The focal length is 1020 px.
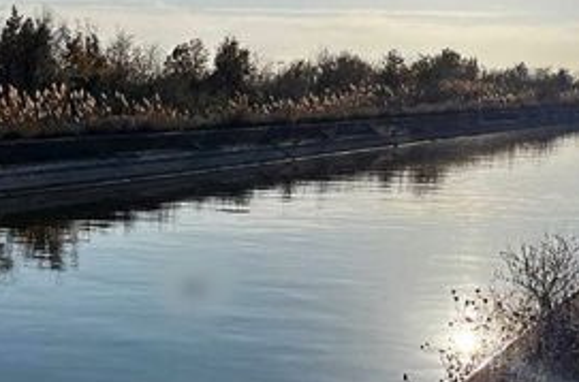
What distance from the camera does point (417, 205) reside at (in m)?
25.4

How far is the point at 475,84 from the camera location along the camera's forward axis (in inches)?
3066

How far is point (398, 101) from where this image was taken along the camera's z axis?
6013 centimetres

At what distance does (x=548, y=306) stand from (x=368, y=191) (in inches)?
733

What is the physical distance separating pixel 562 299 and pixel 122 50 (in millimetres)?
37814

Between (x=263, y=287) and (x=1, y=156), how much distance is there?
14.8 m

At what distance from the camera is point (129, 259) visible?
55.7ft

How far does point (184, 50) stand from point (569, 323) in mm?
41753

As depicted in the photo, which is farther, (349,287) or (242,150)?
(242,150)

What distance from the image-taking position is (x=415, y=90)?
2684 inches

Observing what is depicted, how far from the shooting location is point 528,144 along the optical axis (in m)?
50.7

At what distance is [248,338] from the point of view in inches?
462

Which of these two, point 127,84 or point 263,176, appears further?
point 127,84

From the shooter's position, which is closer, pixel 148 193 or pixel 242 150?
pixel 148 193

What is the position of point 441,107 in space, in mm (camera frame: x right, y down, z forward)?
(8619, -4704, 59708)

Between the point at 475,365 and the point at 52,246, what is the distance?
395 inches

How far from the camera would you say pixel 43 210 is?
2348 centimetres

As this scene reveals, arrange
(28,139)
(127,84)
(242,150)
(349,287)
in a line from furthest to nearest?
(127,84) → (242,150) → (28,139) → (349,287)

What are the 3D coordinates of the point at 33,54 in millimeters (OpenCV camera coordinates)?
(-10349, -5511, 41275)

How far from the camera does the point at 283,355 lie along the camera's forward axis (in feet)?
36.1

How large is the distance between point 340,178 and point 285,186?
3443 millimetres

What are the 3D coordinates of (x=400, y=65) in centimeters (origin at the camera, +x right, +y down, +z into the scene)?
(771, -874, 7317)

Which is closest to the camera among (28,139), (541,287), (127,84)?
(541,287)
